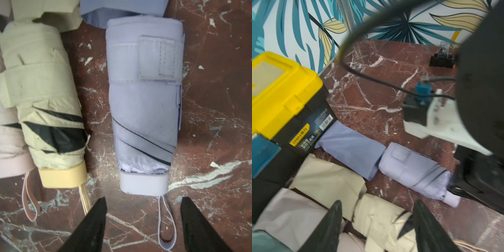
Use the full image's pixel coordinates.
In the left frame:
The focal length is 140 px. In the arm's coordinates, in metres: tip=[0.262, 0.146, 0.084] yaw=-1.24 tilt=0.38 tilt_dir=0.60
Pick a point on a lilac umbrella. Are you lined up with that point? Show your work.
Lilac umbrella: at (144, 109)
Going straight down, the gripper lands at: (148, 172)
Offset right in the picture: about -0.004 m
Offset up in the picture: about 0.059 m
Picture right, in the arm's axes = (cos(yaw), sin(yaw)) = (cos(-1.24), sin(-1.24)) = (0.325, -0.946)
Picture up, in the arm's axes = (-sin(yaw), cos(yaw)) = (0.946, 0.325)
Move = offset right * picture right + offset up * picture up = -0.004 * (0.325, -0.946) + 0.059 * (0.946, 0.325) = (0.055, 0.023) m
New position = tip + move = (0.262, 0.146) + (0.055, 0.023) = (0.317, 0.169) m
Length of the move = sqrt(0.055^2 + 0.023^2) = 0.060 m
Lined up (within 0.02 m)? 0.060 >= 0.02, so no
